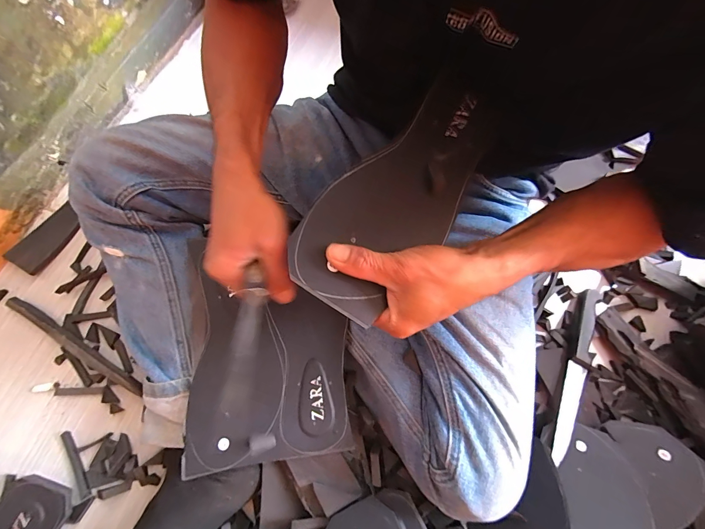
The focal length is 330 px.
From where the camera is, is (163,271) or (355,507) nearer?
(355,507)

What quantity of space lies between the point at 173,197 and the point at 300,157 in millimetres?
159

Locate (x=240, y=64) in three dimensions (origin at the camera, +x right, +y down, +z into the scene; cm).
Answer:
(-10.1, -17.9, 29.4)

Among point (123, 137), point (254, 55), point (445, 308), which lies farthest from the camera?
point (123, 137)

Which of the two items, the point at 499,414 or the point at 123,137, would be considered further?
the point at 123,137

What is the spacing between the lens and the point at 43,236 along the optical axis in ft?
1.696

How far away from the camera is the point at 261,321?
0.389 metres

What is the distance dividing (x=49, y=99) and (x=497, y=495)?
839mm

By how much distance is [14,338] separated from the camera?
0.473 meters

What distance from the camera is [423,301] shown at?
0.235 meters

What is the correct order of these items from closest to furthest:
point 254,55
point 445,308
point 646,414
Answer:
1. point 445,308
2. point 254,55
3. point 646,414

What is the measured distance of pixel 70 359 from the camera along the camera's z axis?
46.0cm

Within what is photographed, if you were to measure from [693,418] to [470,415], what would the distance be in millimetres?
323

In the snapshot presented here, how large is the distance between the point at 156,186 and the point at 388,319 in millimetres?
314

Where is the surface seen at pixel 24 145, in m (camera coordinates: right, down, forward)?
(-0.539, -0.196, 0.538)

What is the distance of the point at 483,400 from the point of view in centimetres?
31.2

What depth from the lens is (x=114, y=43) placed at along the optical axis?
0.609 meters

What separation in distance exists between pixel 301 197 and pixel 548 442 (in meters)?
0.413

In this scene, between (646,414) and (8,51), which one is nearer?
(646,414)

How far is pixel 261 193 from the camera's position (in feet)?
0.879

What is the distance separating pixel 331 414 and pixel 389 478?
9.5 centimetres

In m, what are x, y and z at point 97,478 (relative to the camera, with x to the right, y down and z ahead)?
(-0.312, 0.261, 0.400)

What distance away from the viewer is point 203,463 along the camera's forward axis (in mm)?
334
